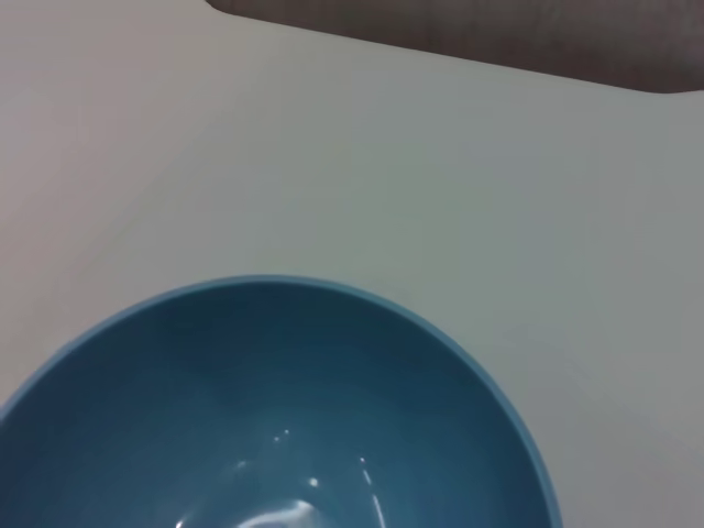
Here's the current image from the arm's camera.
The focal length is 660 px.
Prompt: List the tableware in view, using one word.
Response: Bowl

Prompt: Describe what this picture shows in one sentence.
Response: A shiny blue bowl, partly cut off by the frame, sits on a plain pale surface, with a dark brownish-grey area along the top right edge.

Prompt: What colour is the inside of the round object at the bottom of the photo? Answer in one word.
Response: Blue

Prompt: What's the depth to the bowl near (275, 418) (millimetres)? Reply in plain English.
Response: Estimated at 258 mm.

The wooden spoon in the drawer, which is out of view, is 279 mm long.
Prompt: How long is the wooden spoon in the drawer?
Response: The wooden spoon is 279 mm long.

